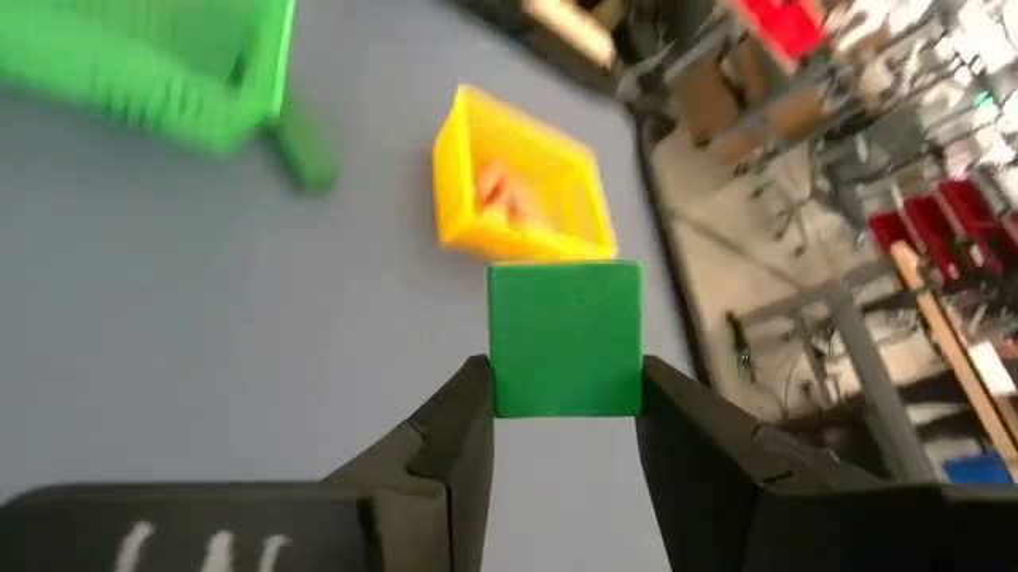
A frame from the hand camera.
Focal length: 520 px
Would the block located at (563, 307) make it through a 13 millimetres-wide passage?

No.

